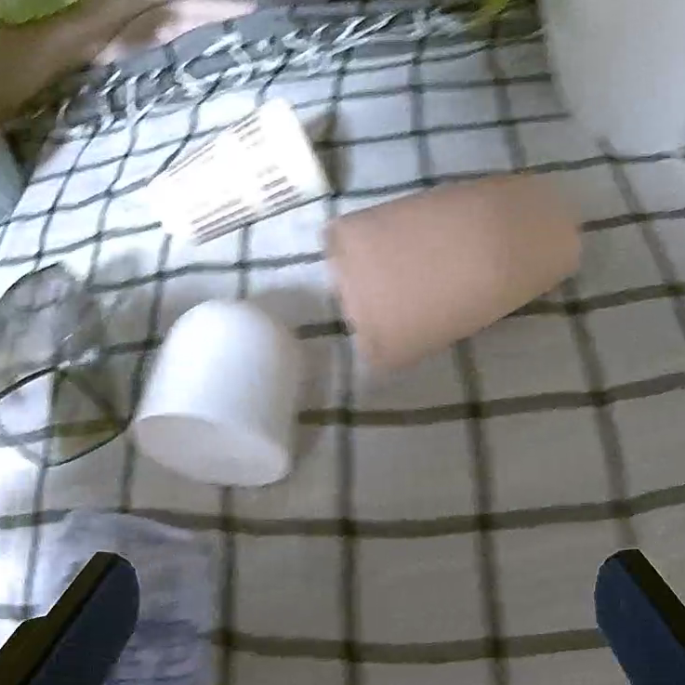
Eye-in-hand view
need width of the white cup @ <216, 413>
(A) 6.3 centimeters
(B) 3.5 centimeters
A
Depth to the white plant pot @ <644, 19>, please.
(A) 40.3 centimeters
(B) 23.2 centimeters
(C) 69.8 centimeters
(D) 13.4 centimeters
B
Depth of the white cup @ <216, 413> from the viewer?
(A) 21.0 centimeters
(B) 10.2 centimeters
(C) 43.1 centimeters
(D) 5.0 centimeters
A
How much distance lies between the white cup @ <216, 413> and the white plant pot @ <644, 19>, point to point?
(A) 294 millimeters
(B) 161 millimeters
A
